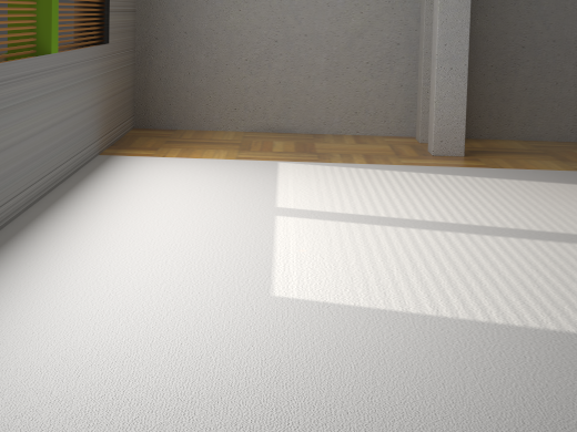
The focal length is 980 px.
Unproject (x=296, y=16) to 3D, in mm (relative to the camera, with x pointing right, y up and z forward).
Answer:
(66, 1450, 7043)

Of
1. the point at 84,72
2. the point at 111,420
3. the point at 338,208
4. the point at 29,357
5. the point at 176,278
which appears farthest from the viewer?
the point at 84,72

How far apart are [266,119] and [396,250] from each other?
3561mm

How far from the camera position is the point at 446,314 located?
9.95 feet

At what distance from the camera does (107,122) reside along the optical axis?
6082 mm

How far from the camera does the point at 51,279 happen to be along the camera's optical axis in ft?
10.5

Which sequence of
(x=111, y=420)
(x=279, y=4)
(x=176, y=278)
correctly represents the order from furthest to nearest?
1. (x=279, y=4)
2. (x=176, y=278)
3. (x=111, y=420)

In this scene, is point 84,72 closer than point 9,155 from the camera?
No

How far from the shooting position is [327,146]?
656cm

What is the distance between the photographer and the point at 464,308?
310 cm

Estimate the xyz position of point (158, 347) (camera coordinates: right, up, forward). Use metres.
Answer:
(-0.34, -0.34, 2.63)

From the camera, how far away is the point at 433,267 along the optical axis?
356cm

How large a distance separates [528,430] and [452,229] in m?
1.99

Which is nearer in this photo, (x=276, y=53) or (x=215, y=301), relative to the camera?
(x=215, y=301)

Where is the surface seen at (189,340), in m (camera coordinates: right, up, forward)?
(-0.27, -0.33, 2.69)

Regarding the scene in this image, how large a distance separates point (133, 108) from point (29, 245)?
12.0 ft

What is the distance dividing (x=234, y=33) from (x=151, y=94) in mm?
765

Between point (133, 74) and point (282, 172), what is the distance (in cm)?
210

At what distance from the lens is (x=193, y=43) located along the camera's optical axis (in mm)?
7079

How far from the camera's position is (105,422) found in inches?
84.8

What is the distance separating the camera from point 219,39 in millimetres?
7073

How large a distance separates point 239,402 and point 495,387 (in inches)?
24.9

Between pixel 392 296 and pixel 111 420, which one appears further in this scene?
pixel 392 296
